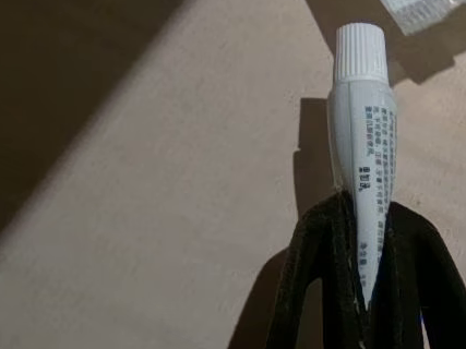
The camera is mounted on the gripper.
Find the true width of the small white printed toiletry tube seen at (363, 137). 1.1cm
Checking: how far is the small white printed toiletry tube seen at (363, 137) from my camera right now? 12.2cm
